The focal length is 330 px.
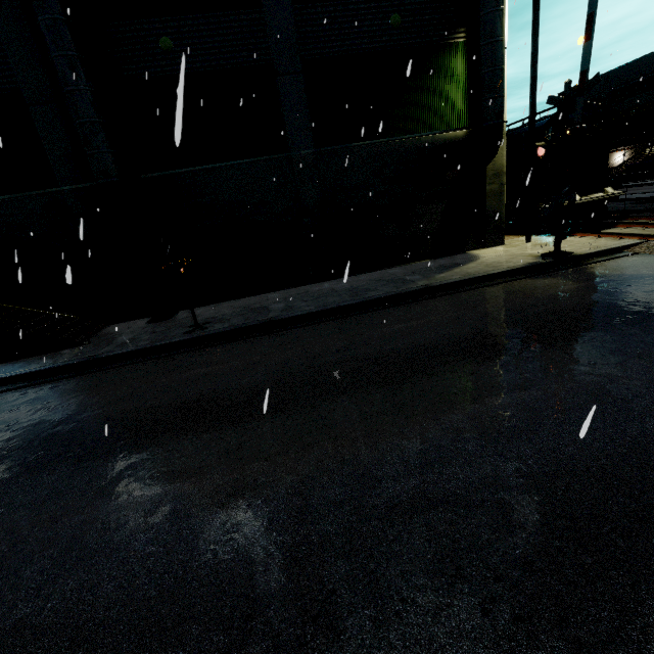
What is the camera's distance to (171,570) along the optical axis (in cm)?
315

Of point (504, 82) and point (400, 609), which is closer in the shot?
point (400, 609)

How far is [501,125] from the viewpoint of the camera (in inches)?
476

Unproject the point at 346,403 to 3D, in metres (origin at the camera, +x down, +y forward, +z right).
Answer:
(1.25, 5.37, 0.33)

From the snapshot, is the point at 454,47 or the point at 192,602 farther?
the point at 454,47

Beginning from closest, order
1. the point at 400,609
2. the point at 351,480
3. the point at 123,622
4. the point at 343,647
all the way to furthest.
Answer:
the point at 343,647 < the point at 400,609 < the point at 123,622 < the point at 351,480

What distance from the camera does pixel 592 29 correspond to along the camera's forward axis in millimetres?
8789

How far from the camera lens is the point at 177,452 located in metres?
4.88

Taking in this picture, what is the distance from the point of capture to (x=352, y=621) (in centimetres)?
252

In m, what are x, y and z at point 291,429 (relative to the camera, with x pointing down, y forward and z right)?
(1.55, 4.94, -0.53)

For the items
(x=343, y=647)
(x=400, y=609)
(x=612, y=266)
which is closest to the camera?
(x=343, y=647)

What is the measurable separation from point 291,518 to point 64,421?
5.58m

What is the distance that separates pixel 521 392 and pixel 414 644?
3.63 m

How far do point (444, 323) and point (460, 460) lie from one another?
459 centimetres

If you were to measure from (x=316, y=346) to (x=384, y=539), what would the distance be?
508 centimetres

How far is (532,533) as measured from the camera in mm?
2912

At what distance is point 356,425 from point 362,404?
549 millimetres

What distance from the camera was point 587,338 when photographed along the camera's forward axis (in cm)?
606

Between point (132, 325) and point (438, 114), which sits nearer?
point (132, 325)

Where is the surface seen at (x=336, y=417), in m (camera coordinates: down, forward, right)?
(1.39, 5.04, 0.15)

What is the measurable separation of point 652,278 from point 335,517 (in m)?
10.3

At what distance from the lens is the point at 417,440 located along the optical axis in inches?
168

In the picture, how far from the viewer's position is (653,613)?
7.45 ft
